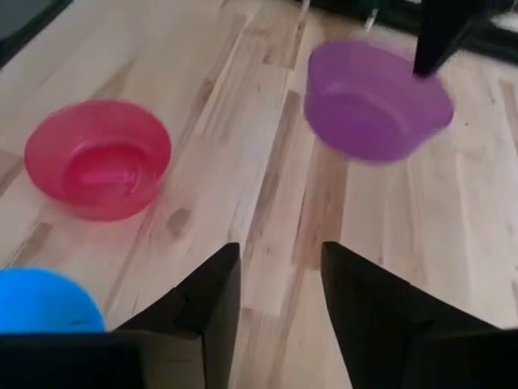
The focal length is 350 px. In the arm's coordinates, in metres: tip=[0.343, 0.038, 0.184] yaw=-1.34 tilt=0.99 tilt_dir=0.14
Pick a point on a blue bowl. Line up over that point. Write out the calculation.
Blue bowl: pixel (19, 300)
Where the gripper would land: (230, 369)
Gap right in the picture ≈ -0.153 m
Gap up in the picture ≈ 0.035 m
Picture right, in the arm's axes = (cos(yaw), sin(yaw)) = (cos(-1.34), sin(-1.34)) = (0.229, -0.973)
Picture up, in the arm's axes = (-sin(yaw), cos(yaw)) = (0.973, 0.229)
Move = gap right · picture right + gap up · picture up = -0.153 · (0.229, -0.973) + 0.035 · (0.973, 0.229) = (-0.001, 0.157) m
New position = tip + move = (0.343, 0.038) + (-0.001, 0.157) = (0.342, 0.195) m
Distance to move = √((-0.001)² + 0.157²) = 0.157 m
Lined up before moving (within 0.02 m)? 0.157 ≥ 0.02, so no
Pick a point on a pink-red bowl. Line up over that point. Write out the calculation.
Pink-red bowl: pixel (98, 146)
Where the gripper would land: (230, 369)
Gap right in the picture ≈ -0.142 m
Gap up in the picture ≈ 0.195 m
Picture right, in the arm's axes = (cos(yaw), sin(yaw)) = (cos(-1.34), sin(-1.34)) = (0.229, -0.973)
Picture up, in the arm's axes = (-sin(yaw), cos(yaw)) = (0.973, 0.229)
Move = gap right · picture right + gap up · picture up = -0.142 · (0.229, -0.973) + 0.195 · (0.973, 0.229) = (0.157, 0.183) m
New position = tip + move = (0.343, 0.038) + (0.157, 0.183) = (0.500, 0.221) m
Distance to move = √(0.157² + 0.183²) = 0.241 m
Lined up before moving (within 0.02 m)? 0.241 ≥ 0.02, so no
